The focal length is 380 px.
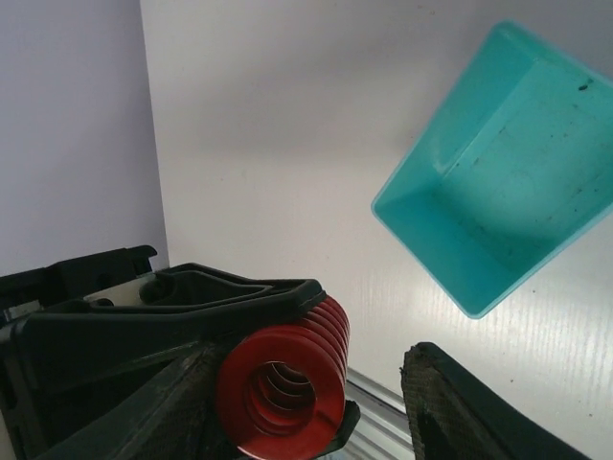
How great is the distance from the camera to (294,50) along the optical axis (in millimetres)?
399

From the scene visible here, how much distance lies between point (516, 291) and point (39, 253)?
2.269 feet

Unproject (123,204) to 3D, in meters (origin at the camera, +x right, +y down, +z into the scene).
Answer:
(-0.344, -0.050, 0.693)

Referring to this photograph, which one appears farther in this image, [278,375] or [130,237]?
[130,237]

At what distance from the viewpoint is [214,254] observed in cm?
59.9

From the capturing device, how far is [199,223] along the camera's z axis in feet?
2.01

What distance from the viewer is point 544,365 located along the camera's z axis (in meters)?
0.28

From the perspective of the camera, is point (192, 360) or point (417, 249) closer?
point (192, 360)

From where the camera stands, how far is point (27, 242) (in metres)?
0.60

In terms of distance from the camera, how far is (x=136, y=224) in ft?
2.36

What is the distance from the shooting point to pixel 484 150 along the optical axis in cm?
28.3

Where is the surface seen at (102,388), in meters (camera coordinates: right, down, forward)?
(-0.060, 0.046, 0.109)

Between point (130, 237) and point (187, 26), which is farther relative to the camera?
point (130, 237)

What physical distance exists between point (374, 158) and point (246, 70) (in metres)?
0.22

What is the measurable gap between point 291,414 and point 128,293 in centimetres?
7.7

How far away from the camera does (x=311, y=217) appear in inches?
16.83

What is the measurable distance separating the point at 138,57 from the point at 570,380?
74.1cm

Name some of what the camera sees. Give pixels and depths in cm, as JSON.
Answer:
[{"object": "silver ridged strip", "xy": [383, 401], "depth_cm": 40.3}, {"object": "large red spring", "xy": [283, 383], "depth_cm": 9.7}]
